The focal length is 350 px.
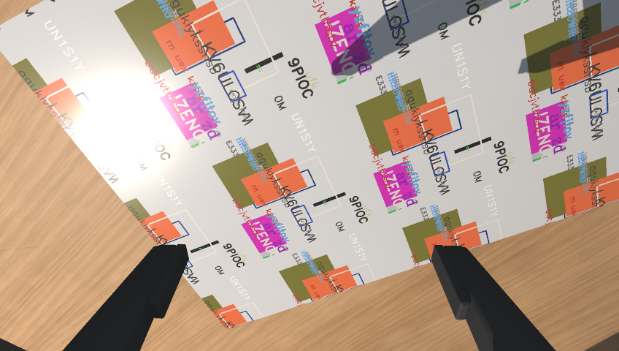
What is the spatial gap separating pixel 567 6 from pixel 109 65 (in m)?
0.21

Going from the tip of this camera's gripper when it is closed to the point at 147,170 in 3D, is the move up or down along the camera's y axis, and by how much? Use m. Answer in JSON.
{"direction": "up", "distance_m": 0.025}

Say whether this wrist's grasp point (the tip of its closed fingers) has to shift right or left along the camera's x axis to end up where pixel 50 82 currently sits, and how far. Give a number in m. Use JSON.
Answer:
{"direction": "left", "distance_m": 0.121}

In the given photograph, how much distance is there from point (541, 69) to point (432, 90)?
2.03 inches

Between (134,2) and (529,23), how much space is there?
173mm

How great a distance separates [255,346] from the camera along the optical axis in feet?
0.83

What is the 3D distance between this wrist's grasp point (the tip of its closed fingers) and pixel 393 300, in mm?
158

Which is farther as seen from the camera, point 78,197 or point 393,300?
point 393,300

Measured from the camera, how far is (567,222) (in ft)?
0.68

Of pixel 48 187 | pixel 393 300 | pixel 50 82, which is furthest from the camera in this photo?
pixel 393 300

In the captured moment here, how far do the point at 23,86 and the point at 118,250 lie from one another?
100mm

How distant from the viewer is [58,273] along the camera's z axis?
0.22 meters

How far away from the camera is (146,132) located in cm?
17.6

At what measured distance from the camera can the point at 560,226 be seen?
8.25 inches

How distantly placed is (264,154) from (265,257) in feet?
0.23

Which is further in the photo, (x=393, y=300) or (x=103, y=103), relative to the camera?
(x=393, y=300)

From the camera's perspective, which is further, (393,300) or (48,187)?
(393,300)

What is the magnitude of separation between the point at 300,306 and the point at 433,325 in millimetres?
97

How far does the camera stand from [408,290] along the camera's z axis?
231mm

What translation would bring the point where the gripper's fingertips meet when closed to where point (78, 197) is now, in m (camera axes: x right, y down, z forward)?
(-0.127, -0.010, 0.092)

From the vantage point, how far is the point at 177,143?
17.9 centimetres

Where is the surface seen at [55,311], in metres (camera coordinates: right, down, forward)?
(-0.169, 0.091, 0.233)

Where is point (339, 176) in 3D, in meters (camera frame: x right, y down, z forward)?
(0.016, 0.001, 0.190)

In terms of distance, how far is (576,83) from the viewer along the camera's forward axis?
0.555ft

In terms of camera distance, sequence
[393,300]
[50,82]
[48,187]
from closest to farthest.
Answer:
[50,82], [48,187], [393,300]

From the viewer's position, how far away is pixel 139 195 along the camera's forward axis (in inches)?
7.60

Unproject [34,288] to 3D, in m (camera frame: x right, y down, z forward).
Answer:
(-0.175, 0.072, 0.223)
